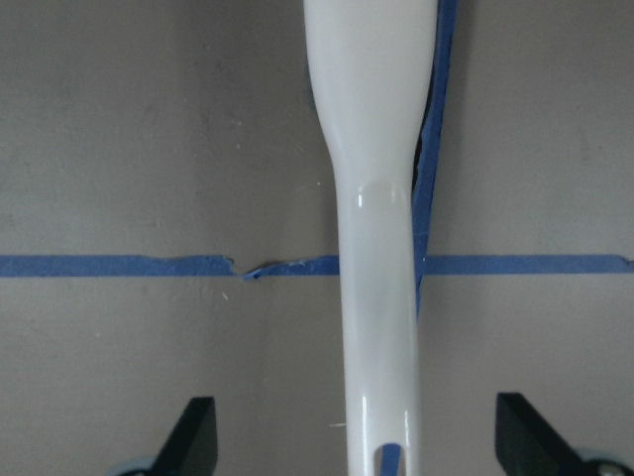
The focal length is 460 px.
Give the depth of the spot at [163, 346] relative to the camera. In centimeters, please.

21.5 centimeters

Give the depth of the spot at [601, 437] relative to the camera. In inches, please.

10.3 inches

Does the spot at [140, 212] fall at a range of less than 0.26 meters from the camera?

yes

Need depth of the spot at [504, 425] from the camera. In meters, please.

0.138 meters

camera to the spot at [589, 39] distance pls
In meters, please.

0.186 meters

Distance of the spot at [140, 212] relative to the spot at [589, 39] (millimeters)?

199 millimeters

